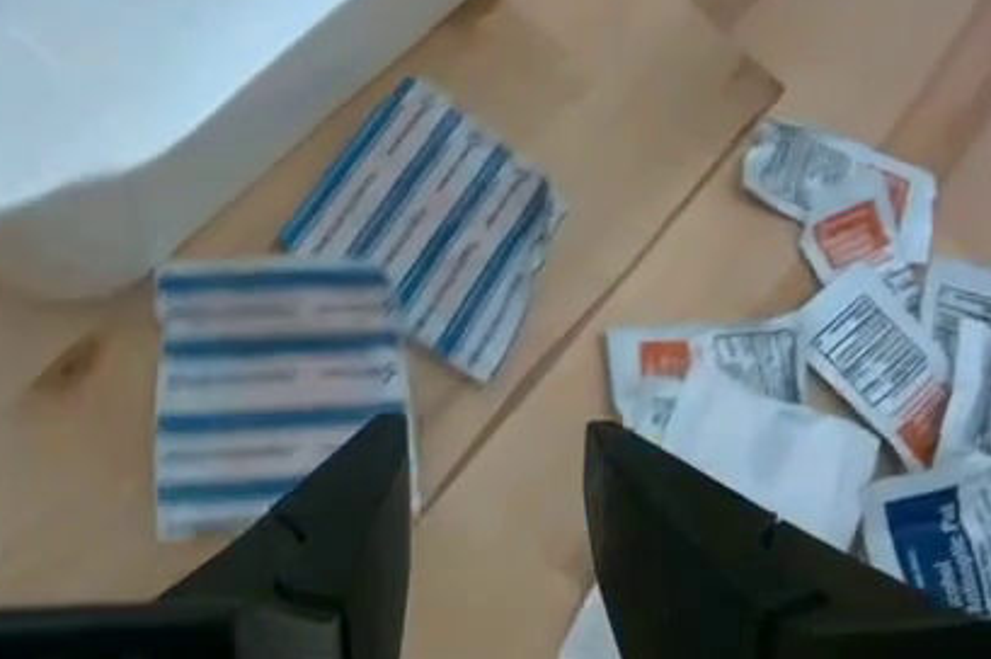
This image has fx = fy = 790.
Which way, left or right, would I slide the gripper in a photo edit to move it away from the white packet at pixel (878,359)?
left

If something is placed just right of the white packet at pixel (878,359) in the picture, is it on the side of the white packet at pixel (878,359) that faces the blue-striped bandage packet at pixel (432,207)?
no

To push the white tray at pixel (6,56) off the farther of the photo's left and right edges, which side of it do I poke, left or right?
left

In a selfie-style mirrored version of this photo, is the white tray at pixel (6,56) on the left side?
no

